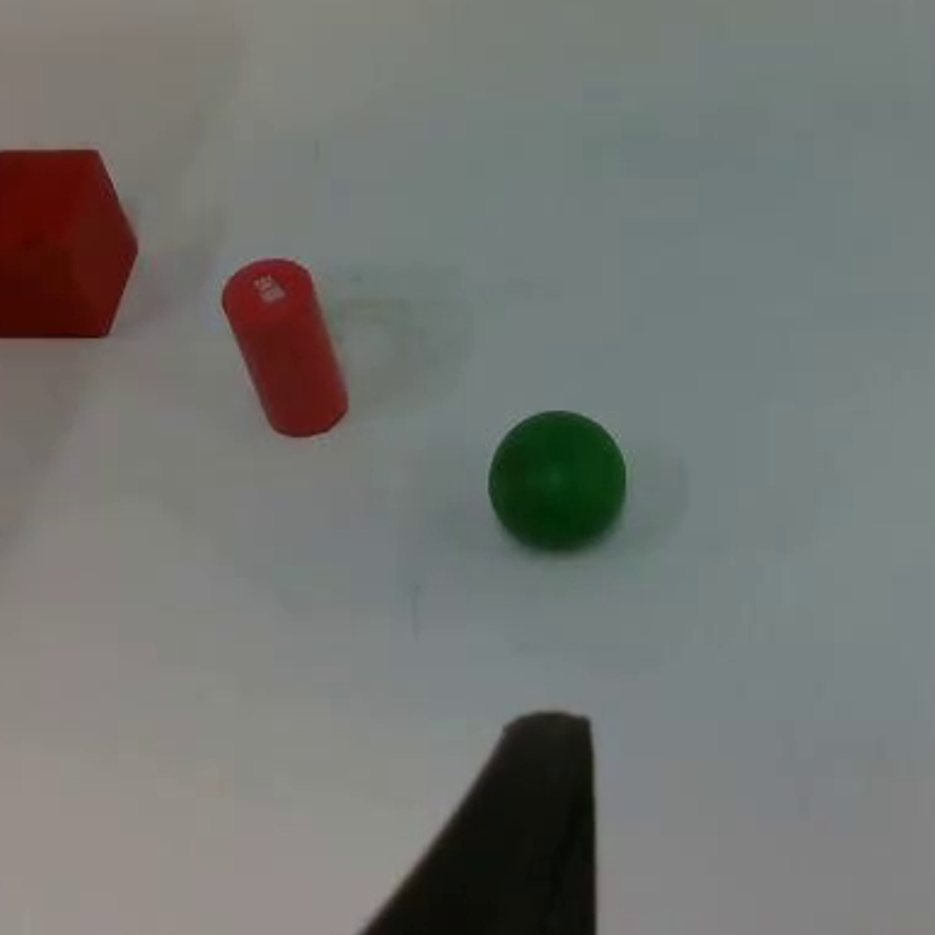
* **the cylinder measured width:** 28 mm.
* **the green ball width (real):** 43 mm.
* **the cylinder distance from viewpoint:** 473 mm.
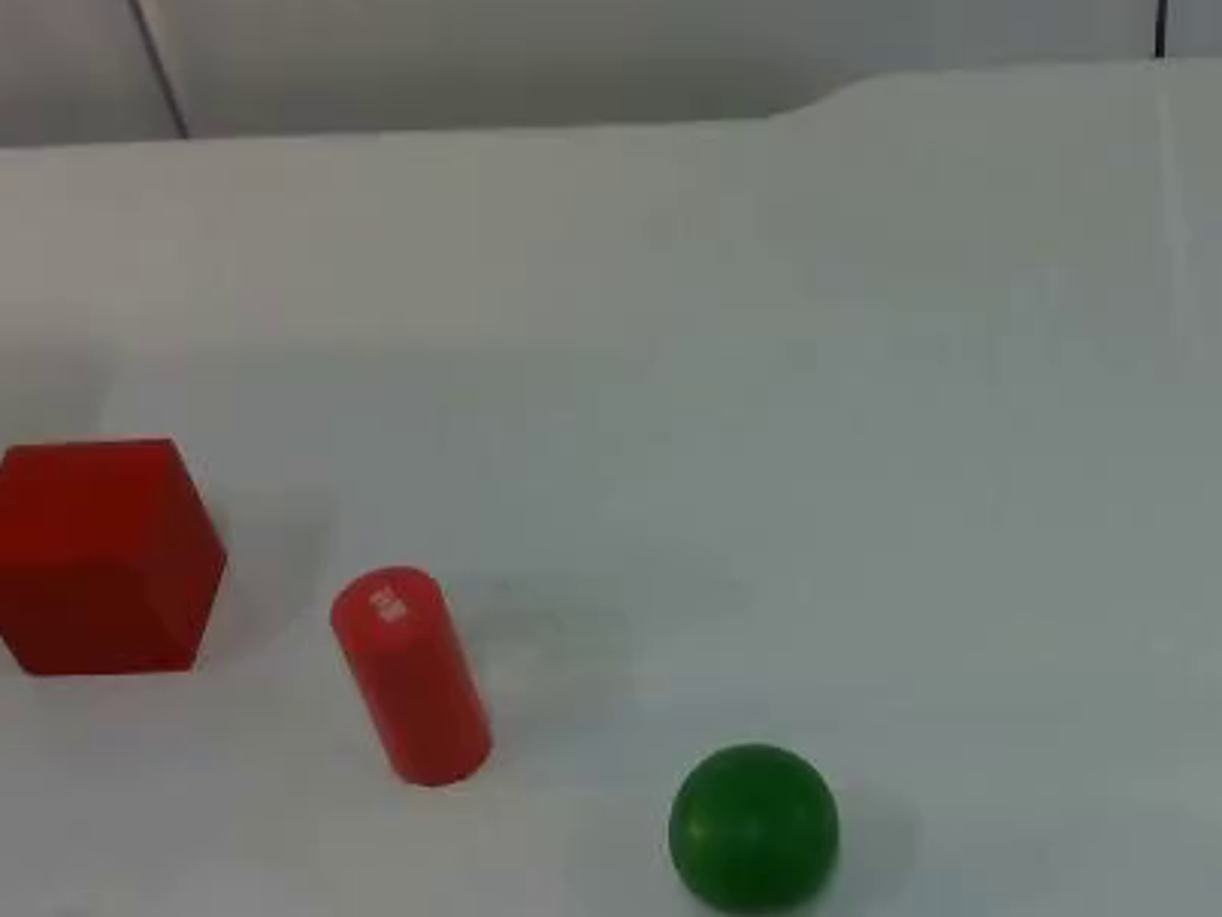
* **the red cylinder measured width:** 28 mm.
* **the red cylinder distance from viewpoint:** 480 mm.
